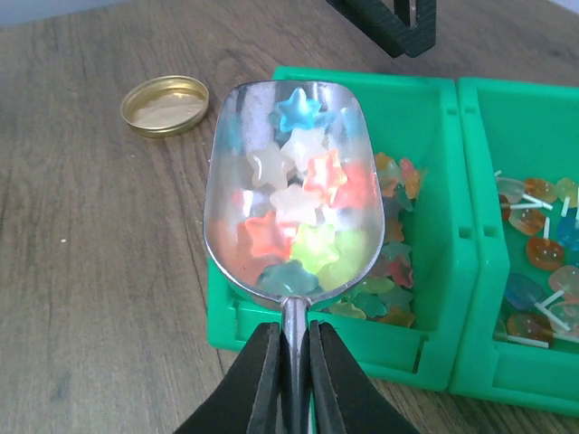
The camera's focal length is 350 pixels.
**i need the depth for pixel column 226, row 52
Measure in inches.**
16.4 inches

**From where this photo was taken, how far away is pixel column 435, row 294? Measure in inches.**
6.7 inches

**Pixel column 357, row 222 and pixel column 346, row 412: which is further from the camera?**
pixel column 357, row 222

**Please report the distance between the lens and pixel column 309, row 107. Measure in inches.**
5.3 inches

**How far does the camera sit from pixel column 31, row 80? Measure in inches.**
15.8 inches

**Based on this photo, what's the distance between pixel column 31, row 80 and pixel column 435, row 294? Measure in inches.**
18.7 inches

**How far off is pixel column 309, row 107 from pixel column 346, row 412? Measure in inches.**
4.3 inches

**please estimate depth for pixel column 510, row 387
Measure in inches.**
6.1 inches

